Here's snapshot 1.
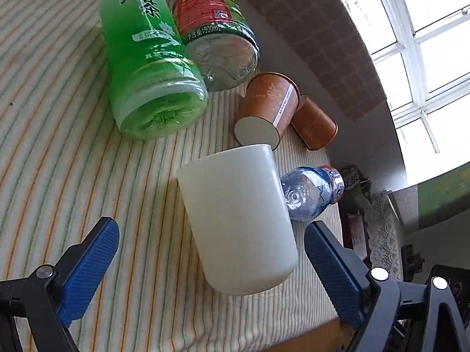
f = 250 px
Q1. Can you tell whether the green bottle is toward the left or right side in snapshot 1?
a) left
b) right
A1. a)

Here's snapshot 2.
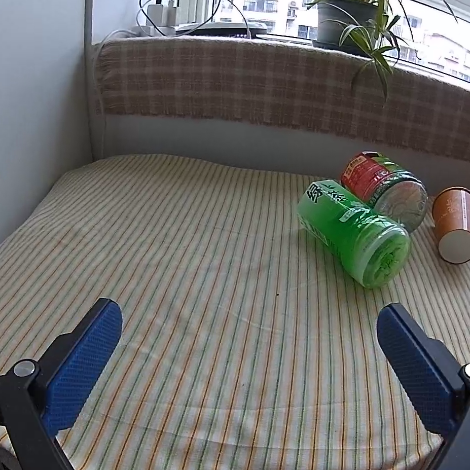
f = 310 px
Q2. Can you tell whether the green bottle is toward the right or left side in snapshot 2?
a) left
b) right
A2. b)

